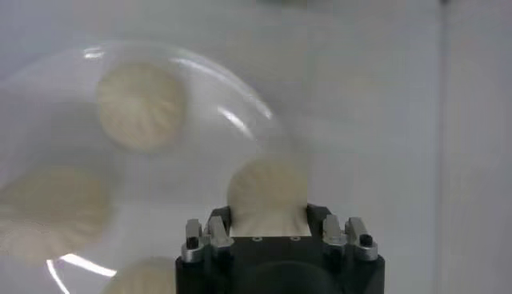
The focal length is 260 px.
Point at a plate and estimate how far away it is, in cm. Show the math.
Pixel: (170, 183)
Edges: (146, 43), (146, 256)
Size in the image = 256 - 43 = 213 px
Actual size: about 20.5 cm
Depth = focal length * actual size / size in the image = 260 * 20.5 / 213 = 25.0 cm
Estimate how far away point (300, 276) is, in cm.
12.9
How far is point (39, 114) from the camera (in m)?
0.229
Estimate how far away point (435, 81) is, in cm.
37.5
